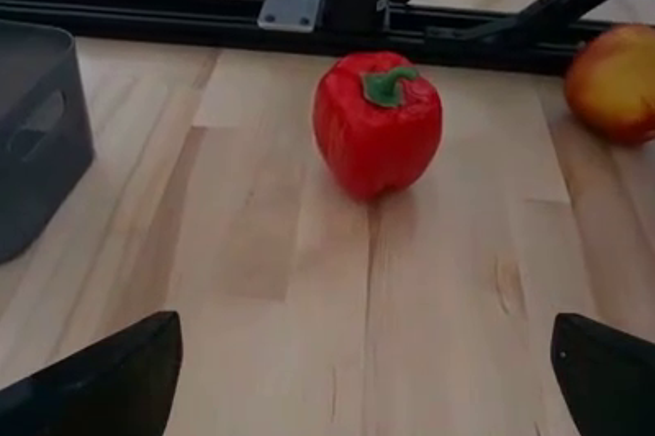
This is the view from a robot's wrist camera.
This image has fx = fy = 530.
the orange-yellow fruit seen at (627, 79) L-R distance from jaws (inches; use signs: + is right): +8.1
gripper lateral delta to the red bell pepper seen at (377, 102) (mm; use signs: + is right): +18
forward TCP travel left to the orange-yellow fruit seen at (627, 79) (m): 0.303
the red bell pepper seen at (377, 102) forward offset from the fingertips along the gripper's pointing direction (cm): 22.0
